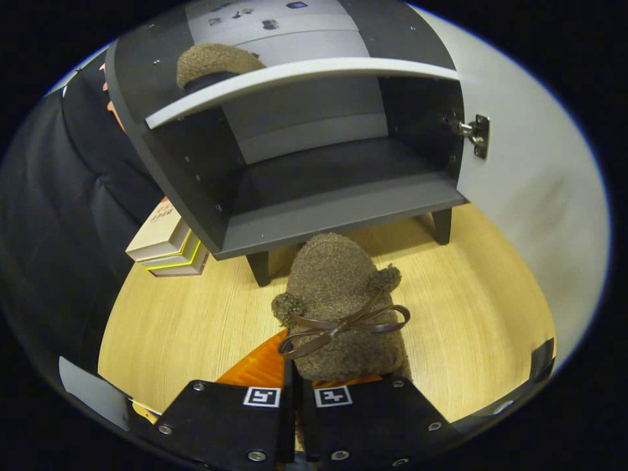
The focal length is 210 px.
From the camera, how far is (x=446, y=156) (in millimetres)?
260

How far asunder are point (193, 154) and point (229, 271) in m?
0.246

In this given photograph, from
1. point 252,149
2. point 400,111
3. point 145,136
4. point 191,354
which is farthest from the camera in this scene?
point 252,149

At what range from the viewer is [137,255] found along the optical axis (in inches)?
12.72

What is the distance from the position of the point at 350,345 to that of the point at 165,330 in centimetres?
37.1

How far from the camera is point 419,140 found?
0.316 m

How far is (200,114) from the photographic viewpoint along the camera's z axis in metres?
0.248

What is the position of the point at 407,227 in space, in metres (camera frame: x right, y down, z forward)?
(0.171, -0.018, 0.365)

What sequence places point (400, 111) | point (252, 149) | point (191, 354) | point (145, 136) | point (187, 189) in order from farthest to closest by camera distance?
point (252, 149) → point (400, 111) → point (191, 354) → point (187, 189) → point (145, 136)

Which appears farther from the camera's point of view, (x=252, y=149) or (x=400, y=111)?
(x=252, y=149)

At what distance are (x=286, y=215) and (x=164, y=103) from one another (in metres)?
0.228

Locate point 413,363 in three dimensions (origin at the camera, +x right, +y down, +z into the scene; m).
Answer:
(0.125, 0.174, 0.194)

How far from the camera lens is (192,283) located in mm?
363

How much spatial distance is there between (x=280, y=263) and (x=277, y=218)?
122 millimetres

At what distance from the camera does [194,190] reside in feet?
0.712

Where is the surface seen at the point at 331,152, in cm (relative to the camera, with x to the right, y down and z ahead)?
(3.9, -19.4, 40.4)

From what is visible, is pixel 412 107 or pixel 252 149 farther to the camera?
pixel 252 149

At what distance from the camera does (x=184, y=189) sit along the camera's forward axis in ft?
0.648

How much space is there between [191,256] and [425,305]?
1.326 ft

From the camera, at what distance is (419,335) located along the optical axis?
0.219 m

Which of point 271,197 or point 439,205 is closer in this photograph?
point 439,205

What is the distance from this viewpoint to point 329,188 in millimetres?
298

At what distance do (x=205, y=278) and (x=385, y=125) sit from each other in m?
0.542
